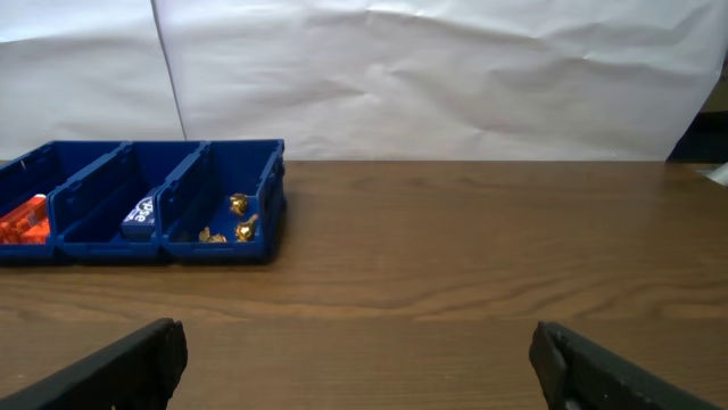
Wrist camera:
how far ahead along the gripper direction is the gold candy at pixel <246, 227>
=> The gold candy at pixel <246, 227> is 27.5cm ahead.
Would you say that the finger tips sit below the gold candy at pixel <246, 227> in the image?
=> Yes.
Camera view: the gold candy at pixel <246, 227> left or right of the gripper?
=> left
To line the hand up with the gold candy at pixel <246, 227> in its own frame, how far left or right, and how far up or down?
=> You'd move 13.3cm left and 13.8cm down.
